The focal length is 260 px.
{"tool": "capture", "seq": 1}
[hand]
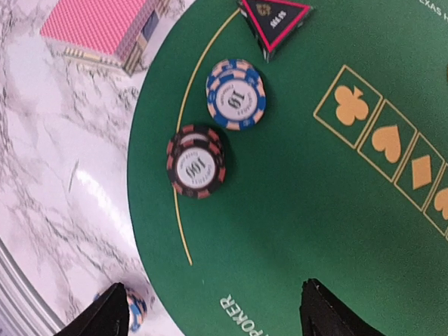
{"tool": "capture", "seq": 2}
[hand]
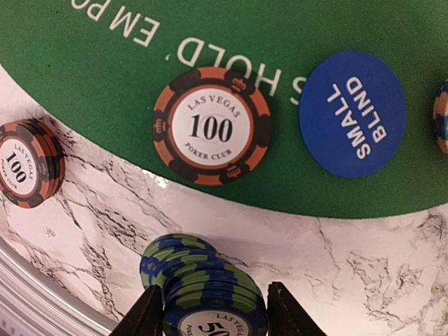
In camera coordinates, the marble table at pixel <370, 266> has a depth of 11.6 cm.
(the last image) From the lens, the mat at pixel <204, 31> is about 8.4 cm away.
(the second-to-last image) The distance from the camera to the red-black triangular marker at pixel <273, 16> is 18.0 cm.
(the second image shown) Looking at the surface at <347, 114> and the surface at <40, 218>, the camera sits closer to the surface at <347, 114>.
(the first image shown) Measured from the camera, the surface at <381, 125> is 18.6 cm away.
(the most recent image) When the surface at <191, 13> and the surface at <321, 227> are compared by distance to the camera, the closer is the surface at <191, 13>.
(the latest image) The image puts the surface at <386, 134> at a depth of 9.0 cm.
